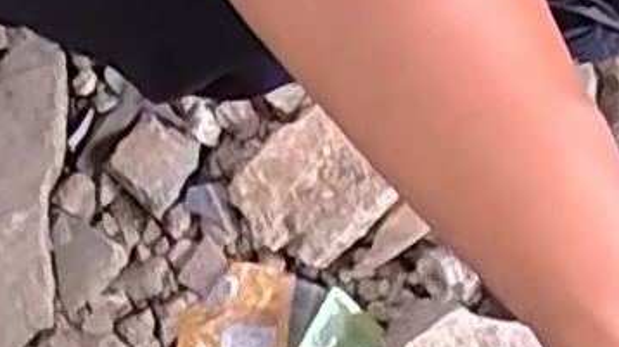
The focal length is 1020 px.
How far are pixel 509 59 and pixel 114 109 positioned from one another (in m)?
0.457

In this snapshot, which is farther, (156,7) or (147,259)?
(147,259)

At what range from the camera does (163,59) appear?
16.03 inches

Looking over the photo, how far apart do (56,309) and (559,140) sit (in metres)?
0.465

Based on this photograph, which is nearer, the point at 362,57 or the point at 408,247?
the point at 362,57

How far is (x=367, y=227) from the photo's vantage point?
675 mm

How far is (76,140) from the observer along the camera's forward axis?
0.689 m

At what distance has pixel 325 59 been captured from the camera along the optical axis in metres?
0.294

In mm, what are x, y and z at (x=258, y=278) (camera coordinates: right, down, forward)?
(-34, 70, 674)

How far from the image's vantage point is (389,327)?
2.172 feet

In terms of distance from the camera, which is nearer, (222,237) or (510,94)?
(510,94)

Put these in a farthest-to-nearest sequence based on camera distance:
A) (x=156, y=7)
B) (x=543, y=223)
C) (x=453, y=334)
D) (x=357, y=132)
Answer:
(x=453, y=334) > (x=156, y=7) > (x=357, y=132) > (x=543, y=223)

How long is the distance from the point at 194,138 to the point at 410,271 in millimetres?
169

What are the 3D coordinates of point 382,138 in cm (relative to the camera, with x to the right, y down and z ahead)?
(2.1, -1.0, 29.3)

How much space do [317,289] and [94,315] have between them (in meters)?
0.147

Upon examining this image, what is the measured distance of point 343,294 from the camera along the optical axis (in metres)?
0.673

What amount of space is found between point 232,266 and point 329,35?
402 millimetres

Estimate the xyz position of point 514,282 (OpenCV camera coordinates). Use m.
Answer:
(0.056, 0.030, 0.280)

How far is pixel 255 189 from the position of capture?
0.671 m

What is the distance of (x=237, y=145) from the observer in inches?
27.37

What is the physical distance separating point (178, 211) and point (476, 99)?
0.431 m

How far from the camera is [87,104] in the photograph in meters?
0.691

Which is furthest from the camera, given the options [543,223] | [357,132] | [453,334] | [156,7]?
[453,334]
